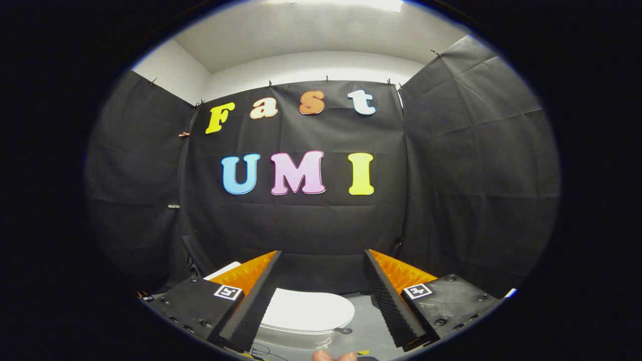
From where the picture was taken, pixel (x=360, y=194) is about 1040 millimeters away.
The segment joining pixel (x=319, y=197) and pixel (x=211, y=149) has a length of 1055 millimeters.
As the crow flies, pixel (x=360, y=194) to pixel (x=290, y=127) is 742 millimeters.
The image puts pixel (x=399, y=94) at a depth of 1063 millimeters.
